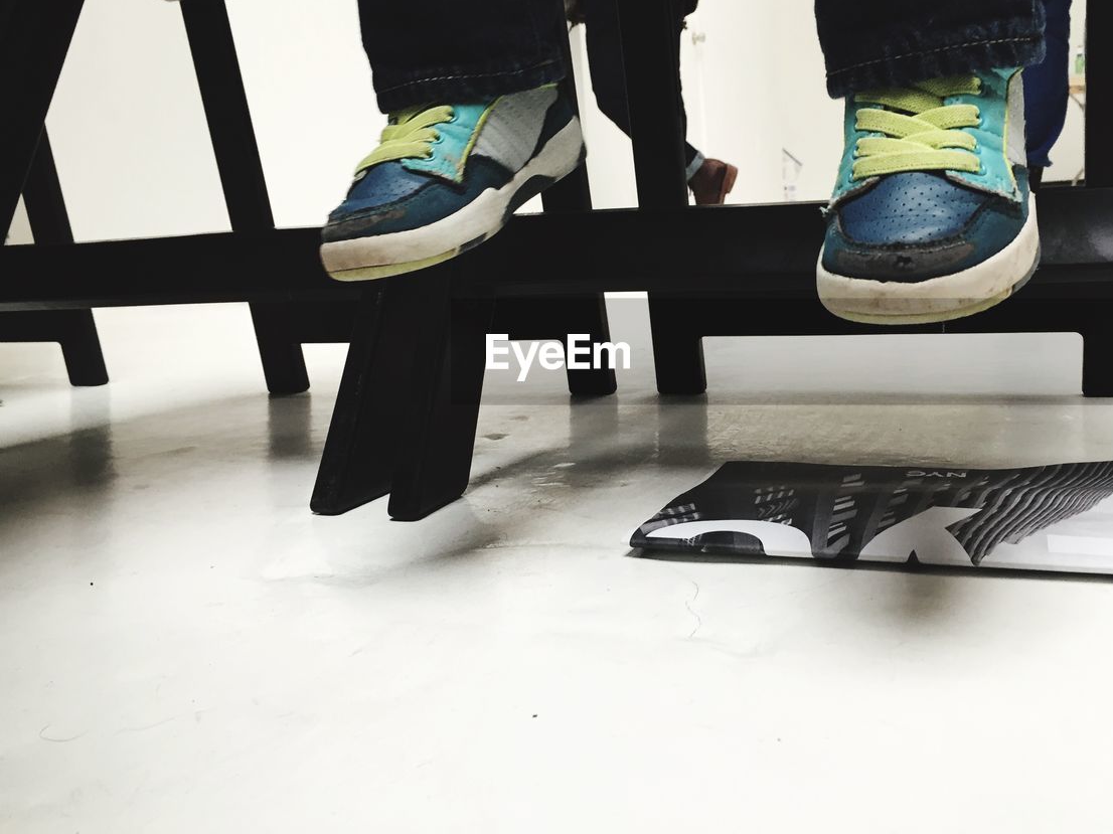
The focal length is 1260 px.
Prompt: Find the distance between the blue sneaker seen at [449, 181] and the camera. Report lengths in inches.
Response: 25.3in.

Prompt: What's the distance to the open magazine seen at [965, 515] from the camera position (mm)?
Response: 686mm.

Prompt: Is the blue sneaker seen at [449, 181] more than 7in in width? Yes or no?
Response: No.

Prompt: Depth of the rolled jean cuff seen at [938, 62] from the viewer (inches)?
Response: 23.1in.

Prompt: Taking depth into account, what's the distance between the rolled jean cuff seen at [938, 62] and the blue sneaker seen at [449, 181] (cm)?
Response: 24.8cm.

